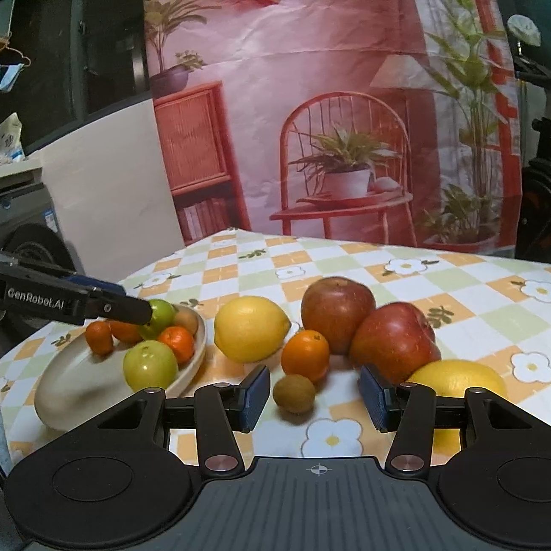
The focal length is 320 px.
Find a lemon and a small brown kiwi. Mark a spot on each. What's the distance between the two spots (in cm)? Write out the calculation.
Lemon: pixel (250, 327), depth ≈ 24.2 cm
Small brown kiwi: pixel (294, 391), depth ≈ 19.9 cm
Difference in the image plane ≈ 5.3 cm
Depth difference = 24.2 − 19.9 = 4.3 cm
Total distance = √(difference in the image plane² + depth difference²) = √(5.3² + 4.3²) = 6.8 cm
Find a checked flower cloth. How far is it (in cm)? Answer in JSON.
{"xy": [541, 321], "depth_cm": 24.9}
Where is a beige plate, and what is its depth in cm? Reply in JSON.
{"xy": [79, 386], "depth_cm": 24.4}
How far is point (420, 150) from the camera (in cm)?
90.4
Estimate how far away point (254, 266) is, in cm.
47.1
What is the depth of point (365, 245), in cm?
49.5
